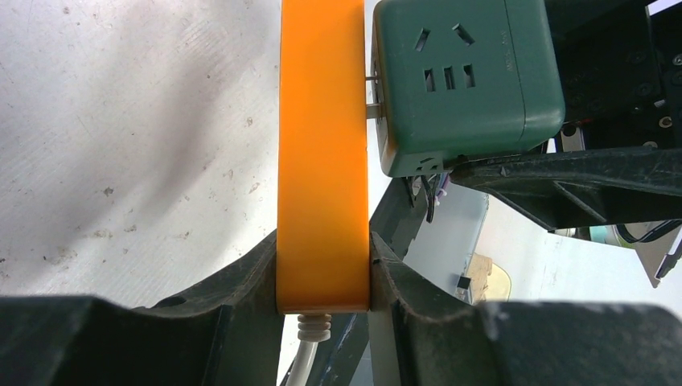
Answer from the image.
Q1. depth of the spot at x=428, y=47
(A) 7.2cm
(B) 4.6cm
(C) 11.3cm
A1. (C)

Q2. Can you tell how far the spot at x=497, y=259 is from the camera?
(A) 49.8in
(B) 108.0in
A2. (B)

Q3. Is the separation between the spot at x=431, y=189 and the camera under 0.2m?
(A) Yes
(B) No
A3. (B)

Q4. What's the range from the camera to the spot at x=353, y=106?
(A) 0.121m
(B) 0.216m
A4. (A)

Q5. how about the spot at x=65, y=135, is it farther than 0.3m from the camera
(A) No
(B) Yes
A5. (A)

